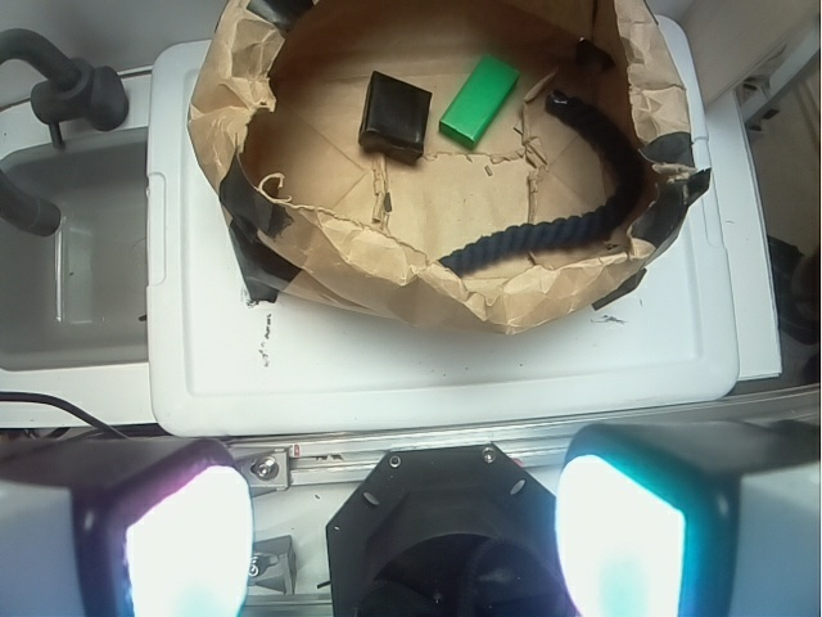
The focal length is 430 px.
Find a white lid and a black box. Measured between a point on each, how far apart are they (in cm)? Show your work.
White lid: at (438, 368), depth ≈ 28.9 cm
Black box: at (396, 112), depth ≈ 27.6 cm
Difference across the image ≈ 17.2 cm
Depth difference = 28.9 - 27.6 = 1.3 cm
Distance = √(difference across the image² + depth difference²) = √(17.2² + 1.3²) = 17.2 cm
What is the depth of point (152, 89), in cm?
31.1
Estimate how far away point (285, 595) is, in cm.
27.8
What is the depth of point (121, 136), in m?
0.32
